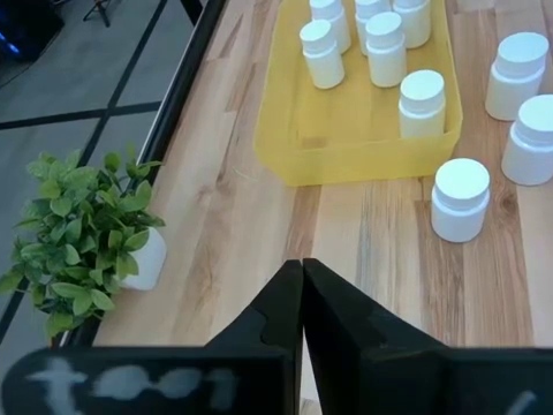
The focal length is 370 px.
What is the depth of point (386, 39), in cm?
37.6
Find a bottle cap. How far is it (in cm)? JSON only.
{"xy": [520, 61], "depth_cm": 30.1}
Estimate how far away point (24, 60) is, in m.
2.639
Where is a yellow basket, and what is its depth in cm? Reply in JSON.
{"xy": [310, 156], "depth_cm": 35.2}
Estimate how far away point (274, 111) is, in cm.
41.7
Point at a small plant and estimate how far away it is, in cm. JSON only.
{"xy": [88, 220], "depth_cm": 31.9}
